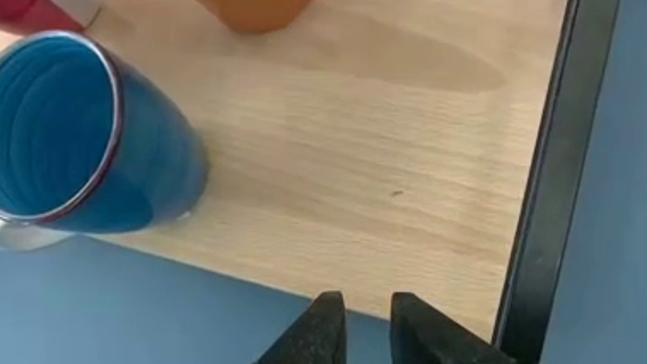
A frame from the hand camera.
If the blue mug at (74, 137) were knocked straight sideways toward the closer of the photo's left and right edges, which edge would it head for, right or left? left
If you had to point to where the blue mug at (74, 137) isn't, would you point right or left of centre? right
